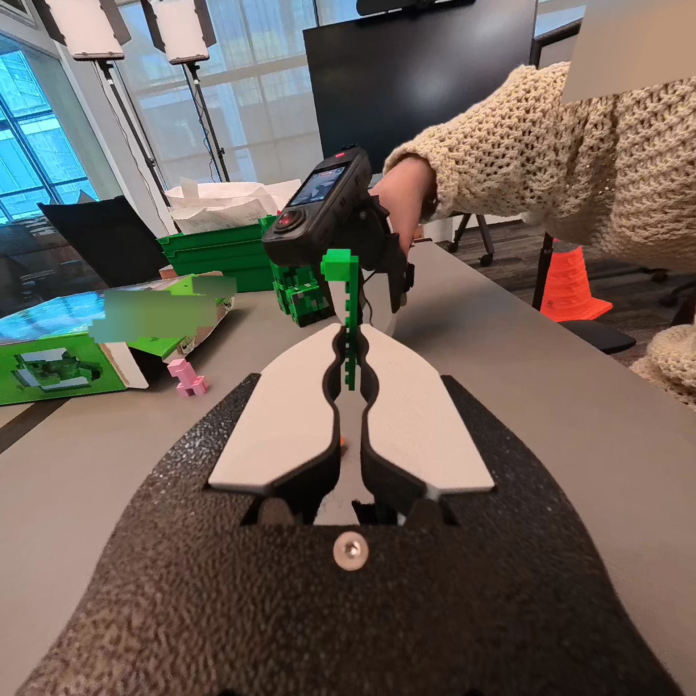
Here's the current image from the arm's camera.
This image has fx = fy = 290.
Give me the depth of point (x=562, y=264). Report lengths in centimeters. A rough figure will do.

156cm.

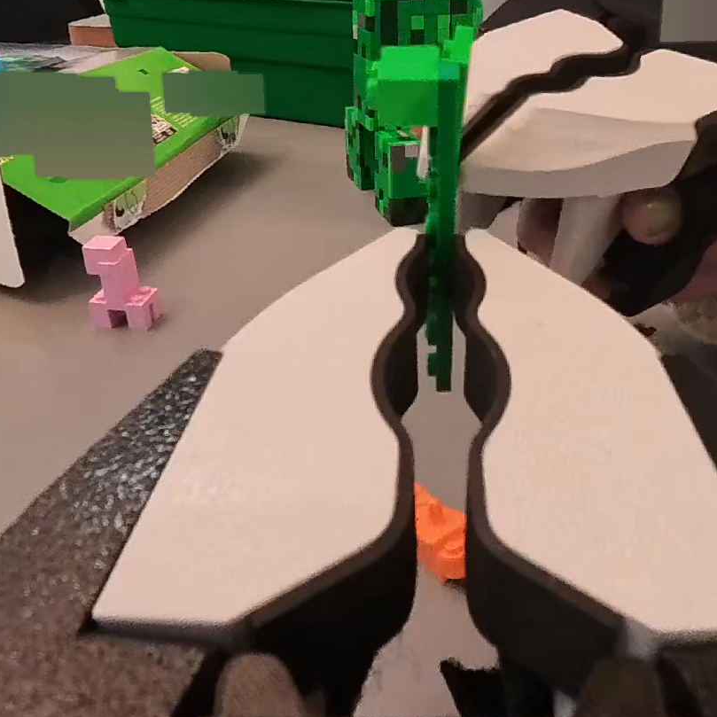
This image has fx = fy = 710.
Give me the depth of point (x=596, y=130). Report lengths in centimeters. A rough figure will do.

14cm.

